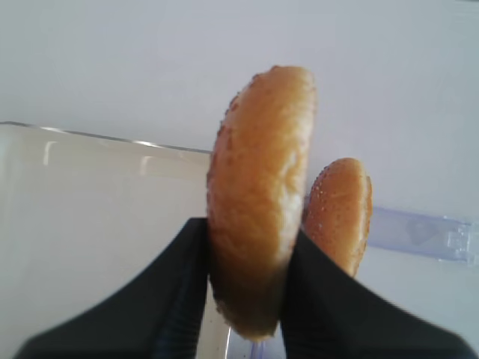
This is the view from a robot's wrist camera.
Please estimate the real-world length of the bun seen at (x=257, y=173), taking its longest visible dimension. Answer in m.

At full length, the bun seen at (x=257, y=173) measures close to 0.079 m.

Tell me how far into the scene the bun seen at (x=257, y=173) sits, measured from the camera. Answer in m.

The distance between the lens and the bun seen at (x=257, y=173) is 0.087 m.

